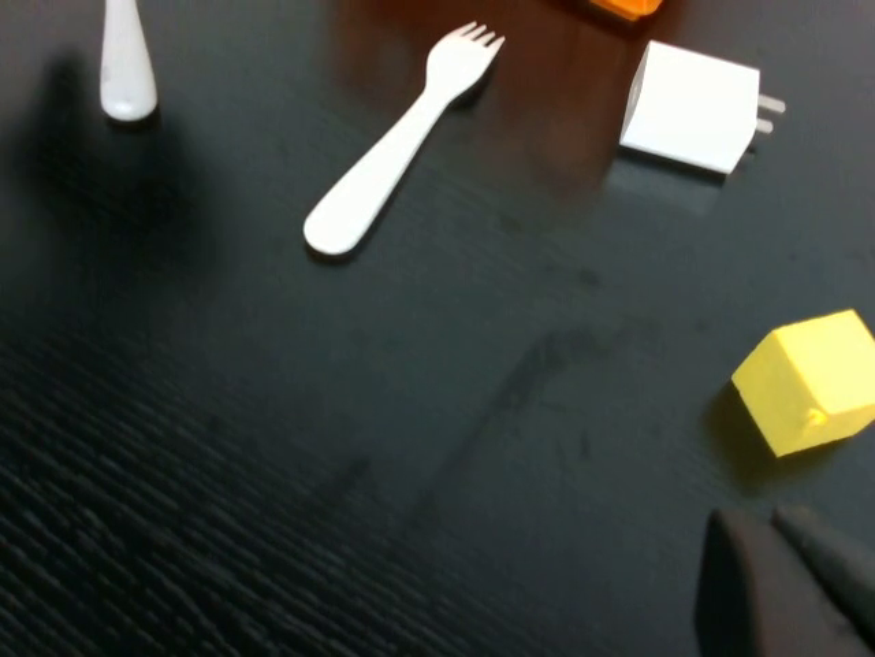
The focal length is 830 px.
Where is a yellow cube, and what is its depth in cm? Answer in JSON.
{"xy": [807, 381], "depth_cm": 28.9}
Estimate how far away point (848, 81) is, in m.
0.438
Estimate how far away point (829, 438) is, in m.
0.312
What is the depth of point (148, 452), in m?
0.281
